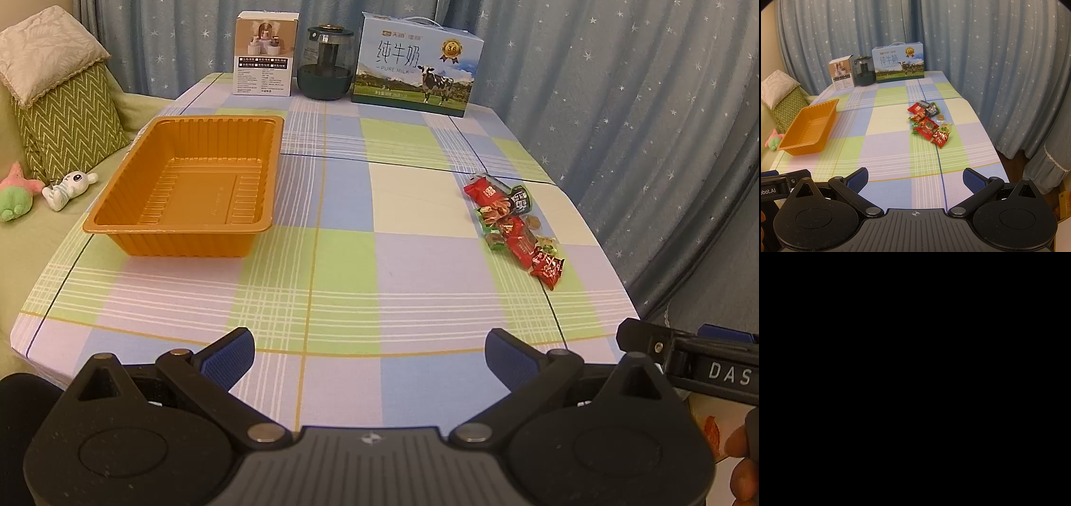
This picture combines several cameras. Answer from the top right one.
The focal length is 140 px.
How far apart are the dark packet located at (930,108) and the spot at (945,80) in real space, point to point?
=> 36.4 centimetres
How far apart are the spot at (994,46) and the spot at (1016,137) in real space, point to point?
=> 78.7 centimetres
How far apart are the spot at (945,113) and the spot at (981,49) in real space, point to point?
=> 61.3 centimetres
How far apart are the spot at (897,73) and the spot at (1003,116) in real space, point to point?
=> 94.1 centimetres
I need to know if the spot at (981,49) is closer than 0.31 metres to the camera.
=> no
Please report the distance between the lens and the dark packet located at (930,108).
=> 50.0 centimetres
